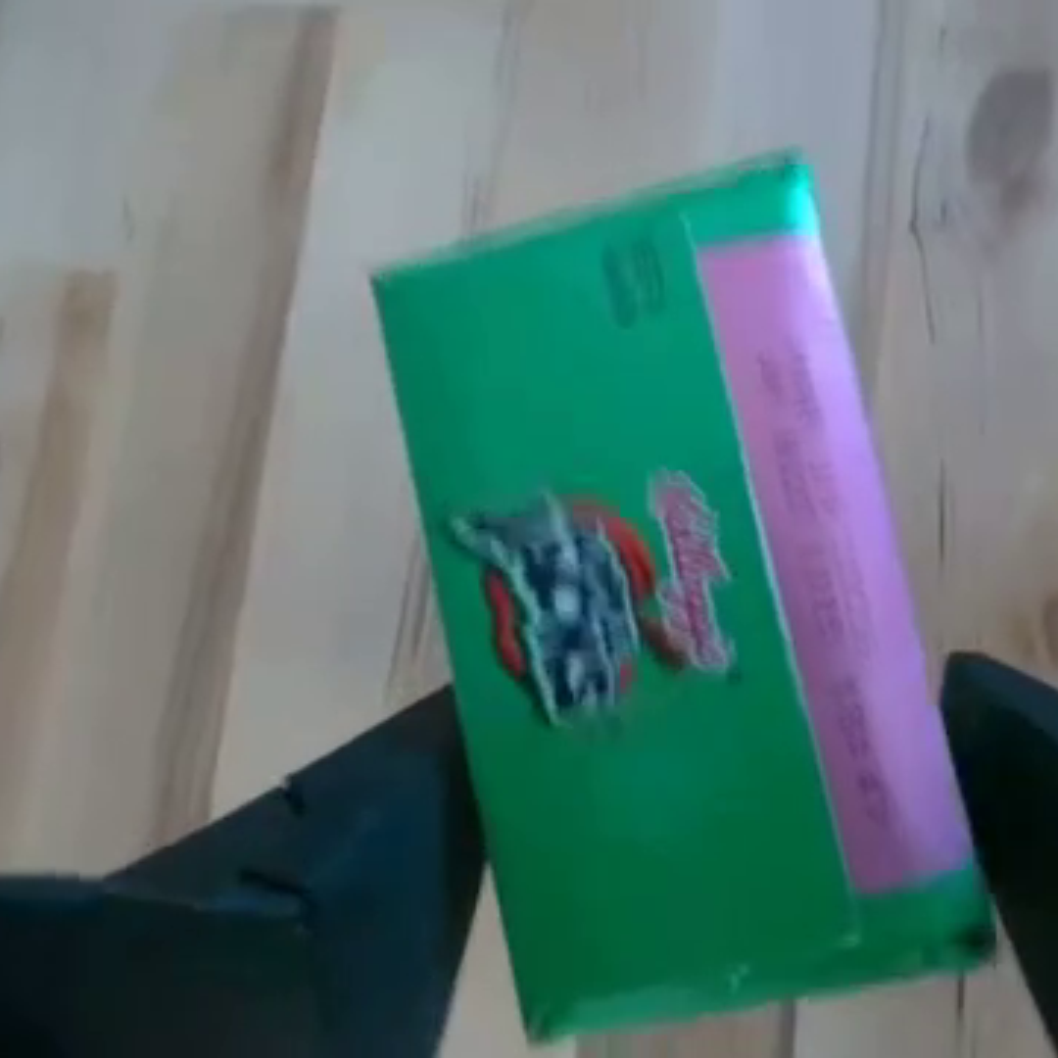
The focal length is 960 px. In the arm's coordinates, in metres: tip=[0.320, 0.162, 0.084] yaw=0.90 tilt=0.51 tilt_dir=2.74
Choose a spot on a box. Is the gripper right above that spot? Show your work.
Box: pixel (709, 739)
Going straight down, the gripper lands at: (730, 692)
Error right in the image ≈ 0.001 m
Error up in the image ≈ -0.003 m
Image right, in the arm's axes = (cos(yaw), sin(yaw)) = (cos(0.90), sin(0.90)) = (0.622, 0.783)
Image up, in the arm's axes = (-sin(yaw), cos(yaw)) = (-0.783, 0.622)
Move = error right * image right + error up * image up = 0.001 * (0.622, 0.783) + (-0.003) * (-0.783, 0.622) = (0.003, -0.001) m
Goal = tip + move = (0.320, 0.162) + (0.003, -0.001) = (0.323, 0.161) m
Length of the move = sqrt(0.003^2 + (-0.001)^2) = 0.003 m
Lined up (within 0.02 m)? 0.003 < 0.02, so yes
